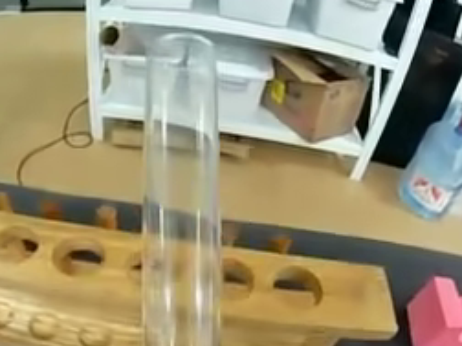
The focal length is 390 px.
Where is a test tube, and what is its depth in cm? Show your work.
Location: (180, 149)
Endpoints: (143, 339), (219, 339)
Size in the image = 219 - 143 = 76 px
Real size ~ 2.0 cm
Distance from the camera = focal length * real size / size in the image = 390 * 2.0 / 76 = 10.3 cm
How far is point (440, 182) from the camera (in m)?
1.356
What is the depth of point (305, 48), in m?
1.435
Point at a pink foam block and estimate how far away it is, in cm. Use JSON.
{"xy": [450, 323], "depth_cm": 20.1}
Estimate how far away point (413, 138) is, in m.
1.564
